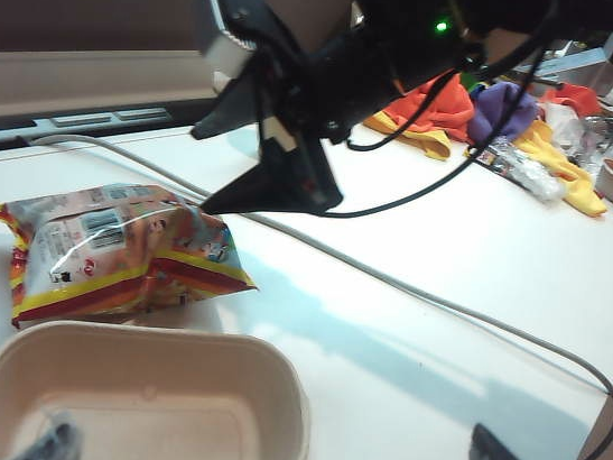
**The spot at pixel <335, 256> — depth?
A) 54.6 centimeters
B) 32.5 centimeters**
A

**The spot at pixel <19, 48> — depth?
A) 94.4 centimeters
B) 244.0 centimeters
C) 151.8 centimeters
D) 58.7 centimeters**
D

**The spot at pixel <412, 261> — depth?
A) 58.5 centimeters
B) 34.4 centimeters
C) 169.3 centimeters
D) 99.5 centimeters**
A

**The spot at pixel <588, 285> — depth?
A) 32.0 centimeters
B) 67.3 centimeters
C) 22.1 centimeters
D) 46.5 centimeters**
B

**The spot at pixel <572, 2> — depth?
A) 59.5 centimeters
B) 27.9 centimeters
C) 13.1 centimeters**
B

